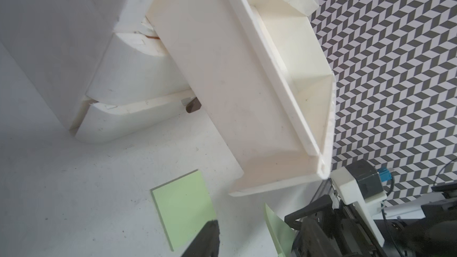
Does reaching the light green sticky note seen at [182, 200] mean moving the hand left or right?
Left.
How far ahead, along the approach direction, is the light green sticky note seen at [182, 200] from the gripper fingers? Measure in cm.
About 12.4 centimeters.
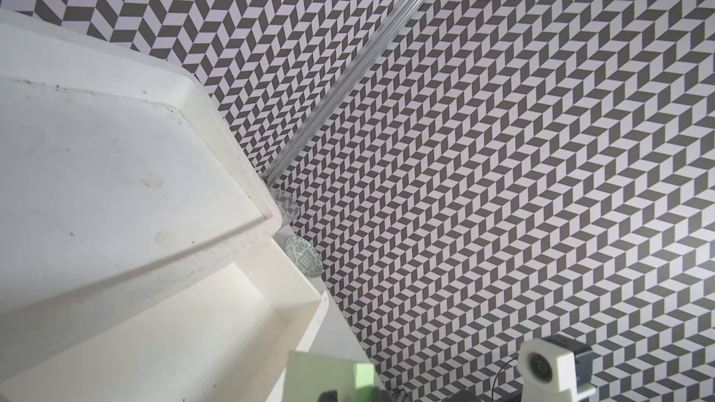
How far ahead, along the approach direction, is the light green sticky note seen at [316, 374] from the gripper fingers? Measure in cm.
About 0.9 centimeters.
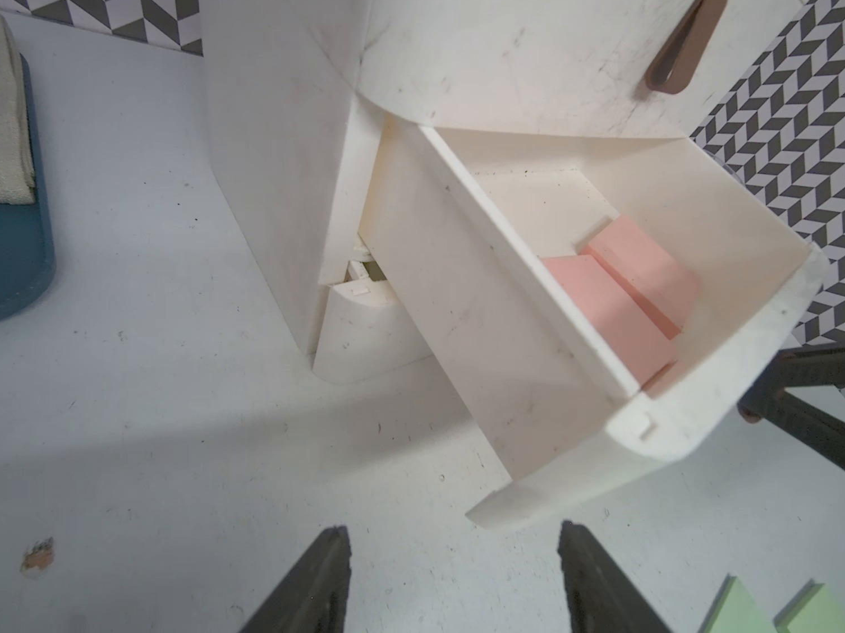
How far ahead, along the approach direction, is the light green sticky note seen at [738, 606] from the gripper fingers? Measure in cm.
About 8.7 centimeters.
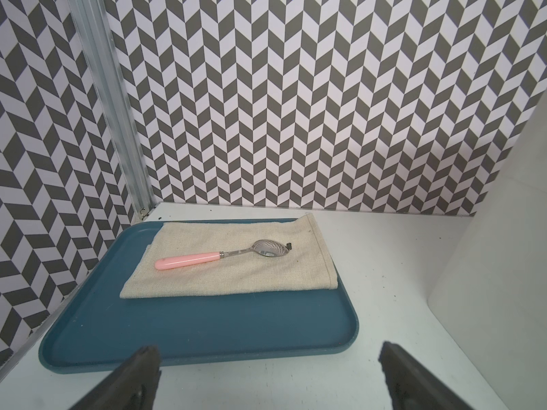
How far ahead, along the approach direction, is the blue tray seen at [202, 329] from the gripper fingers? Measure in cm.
About 10.6 centimeters.
